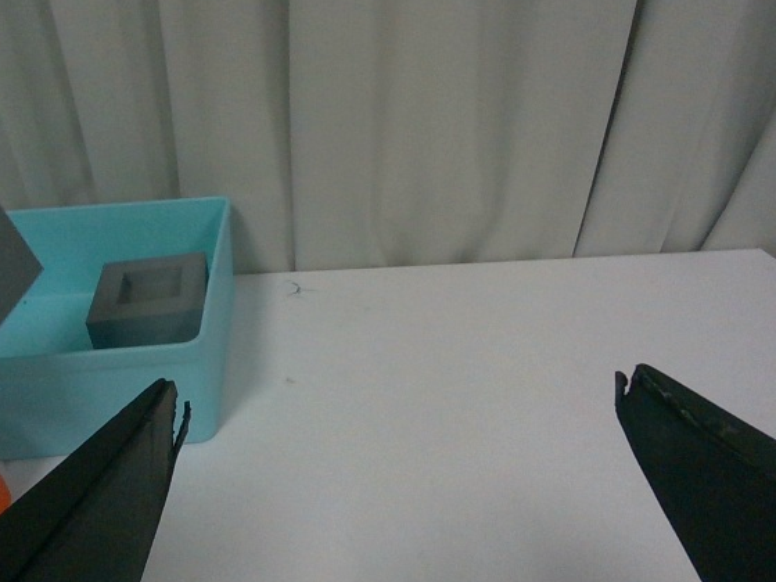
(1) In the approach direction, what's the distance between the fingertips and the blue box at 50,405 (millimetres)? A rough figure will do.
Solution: 201 mm in the pointing direction.
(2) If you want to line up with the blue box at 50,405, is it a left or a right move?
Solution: Hmm, left.
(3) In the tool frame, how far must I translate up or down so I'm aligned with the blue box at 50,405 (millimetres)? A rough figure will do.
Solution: Move the gripper 207 mm down.
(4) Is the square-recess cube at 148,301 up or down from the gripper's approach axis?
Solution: Shift down.
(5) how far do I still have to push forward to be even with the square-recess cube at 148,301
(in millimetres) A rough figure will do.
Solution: It's 288 mm.
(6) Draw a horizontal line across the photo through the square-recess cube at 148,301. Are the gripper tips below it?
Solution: Yes.
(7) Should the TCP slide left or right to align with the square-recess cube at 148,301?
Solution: Left, I think.
